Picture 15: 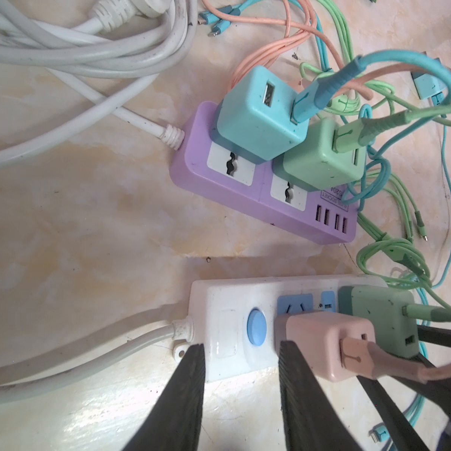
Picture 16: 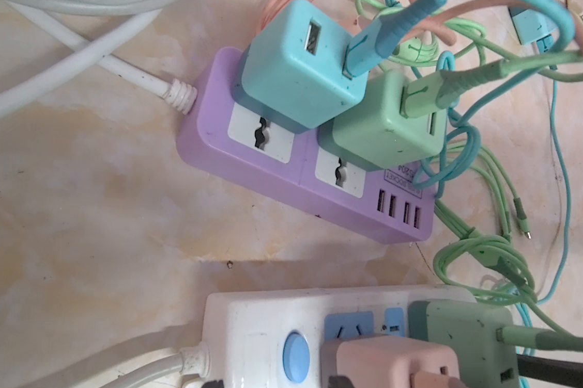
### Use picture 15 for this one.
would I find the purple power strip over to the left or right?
Right.

